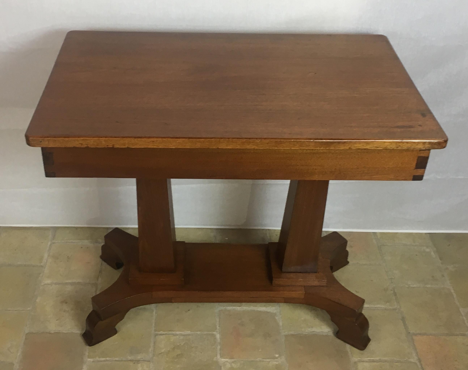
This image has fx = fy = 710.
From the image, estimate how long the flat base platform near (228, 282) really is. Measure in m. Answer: 0.74 m.
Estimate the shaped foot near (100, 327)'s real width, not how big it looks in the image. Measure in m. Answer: 0.09 m.
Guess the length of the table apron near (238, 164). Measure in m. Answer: 0.80 m.
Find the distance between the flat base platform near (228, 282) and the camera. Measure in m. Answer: 1.97 m.
